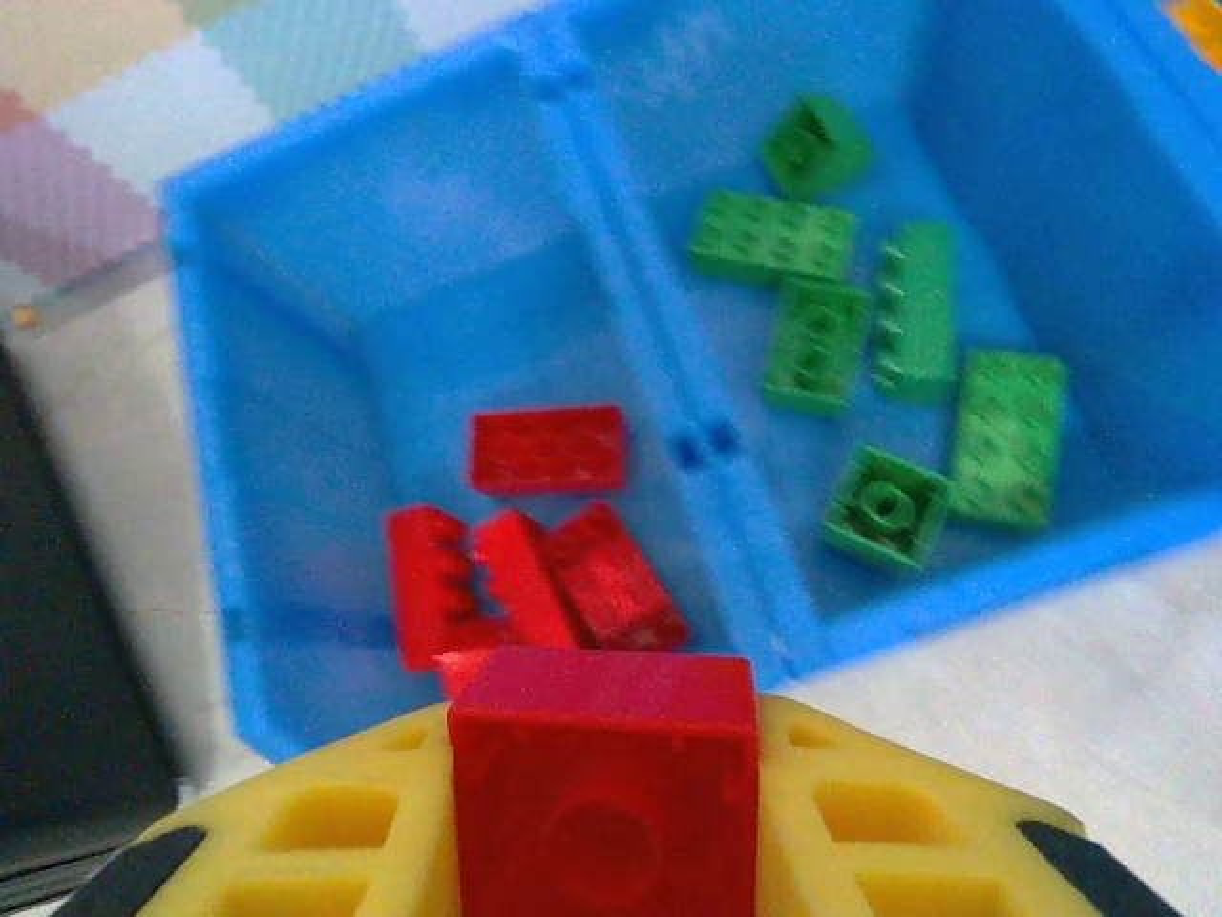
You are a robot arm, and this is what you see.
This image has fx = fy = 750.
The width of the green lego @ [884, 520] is 36 mm.
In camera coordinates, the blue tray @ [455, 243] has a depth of 340 mm.
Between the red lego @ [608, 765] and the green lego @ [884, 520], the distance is 208 mm.
